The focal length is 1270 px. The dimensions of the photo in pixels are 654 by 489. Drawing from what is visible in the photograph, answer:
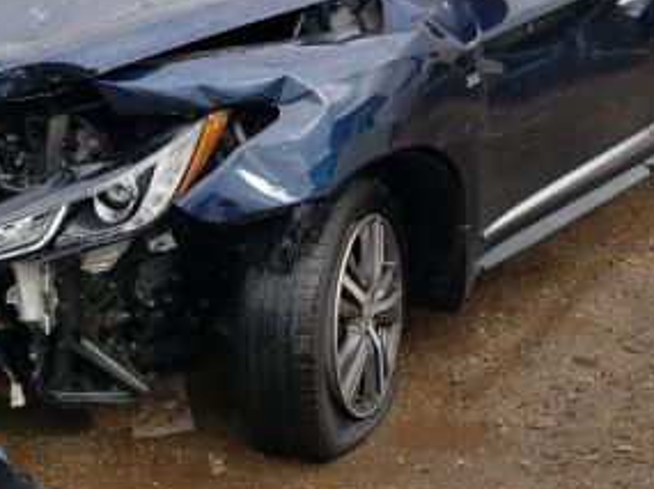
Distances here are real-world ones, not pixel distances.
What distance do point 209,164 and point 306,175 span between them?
0.73 ft

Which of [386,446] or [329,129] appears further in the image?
[386,446]

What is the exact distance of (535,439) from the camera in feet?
11.9

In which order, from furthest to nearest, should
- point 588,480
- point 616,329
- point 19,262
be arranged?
point 616,329 → point 588,480 → point 19,262

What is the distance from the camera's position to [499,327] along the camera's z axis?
14.1 feet

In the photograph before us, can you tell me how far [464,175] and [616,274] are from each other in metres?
1.44

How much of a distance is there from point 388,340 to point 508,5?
104 cm

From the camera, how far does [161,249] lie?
2.90 metres

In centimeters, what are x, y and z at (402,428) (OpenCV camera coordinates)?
(21, 51, 364)

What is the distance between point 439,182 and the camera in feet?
11.6

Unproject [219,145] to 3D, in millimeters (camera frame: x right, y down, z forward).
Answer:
(-246, -225, 2885)

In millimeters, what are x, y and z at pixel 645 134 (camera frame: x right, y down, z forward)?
(1170, -406, 4676)

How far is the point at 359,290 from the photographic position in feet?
11.0

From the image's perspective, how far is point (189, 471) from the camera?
3376 mm

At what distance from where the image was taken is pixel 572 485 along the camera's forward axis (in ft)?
11.2

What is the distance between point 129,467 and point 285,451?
0.42m

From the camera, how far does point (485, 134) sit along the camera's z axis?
3623 millimetres

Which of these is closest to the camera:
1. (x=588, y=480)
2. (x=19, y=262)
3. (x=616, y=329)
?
(x=19, y=262)

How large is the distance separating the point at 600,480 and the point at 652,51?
5.77 feet

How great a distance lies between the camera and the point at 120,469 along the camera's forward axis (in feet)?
11.1

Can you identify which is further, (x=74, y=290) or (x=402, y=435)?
(x=402, y=435)

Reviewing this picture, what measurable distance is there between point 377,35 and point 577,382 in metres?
1.34

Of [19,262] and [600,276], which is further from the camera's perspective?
[600,276]
